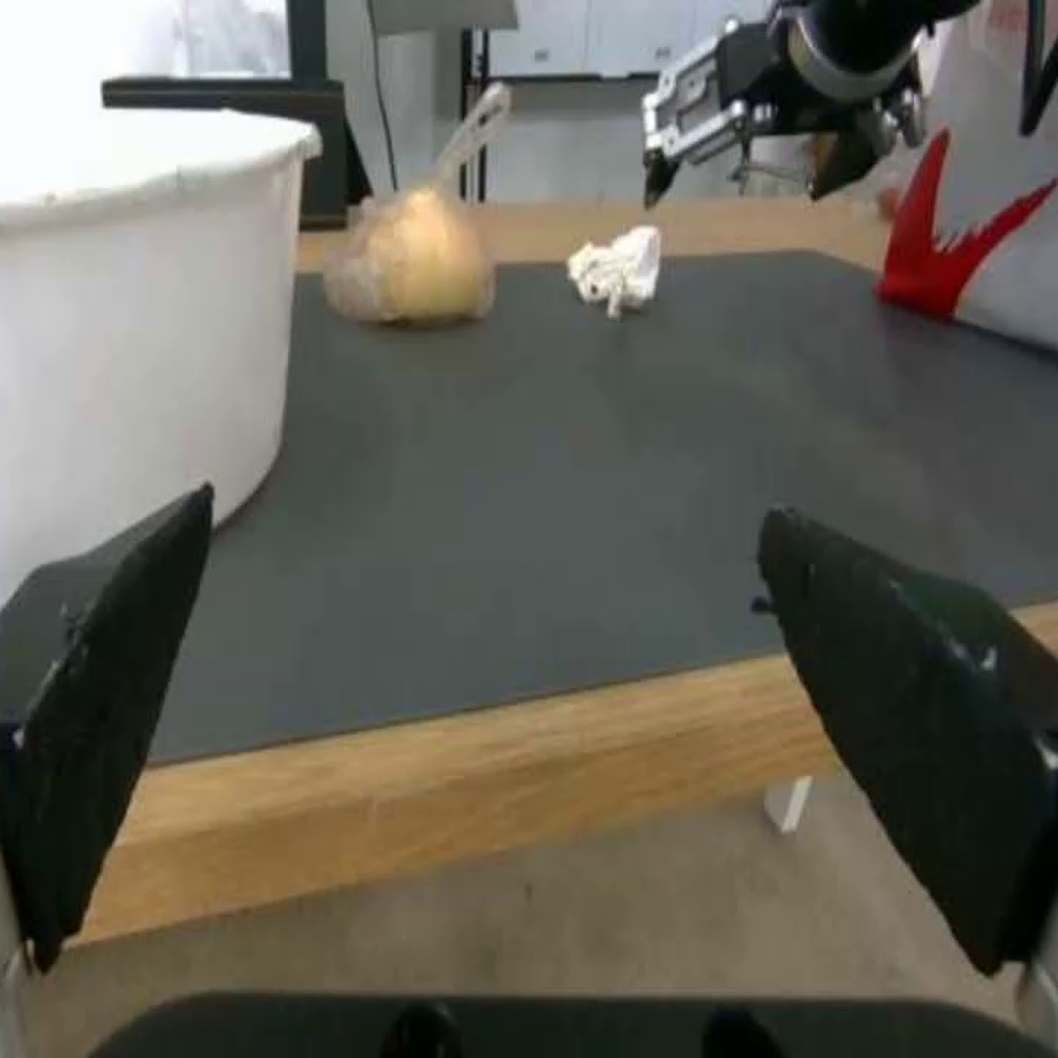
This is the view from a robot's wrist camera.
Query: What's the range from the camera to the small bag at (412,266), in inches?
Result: About 16.1 in.
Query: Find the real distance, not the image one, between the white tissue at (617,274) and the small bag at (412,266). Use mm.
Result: Looks like 139 mm.
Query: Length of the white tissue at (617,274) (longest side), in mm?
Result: Around 53 mm, longest side.
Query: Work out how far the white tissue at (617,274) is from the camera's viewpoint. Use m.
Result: Approximately 0.456 m.
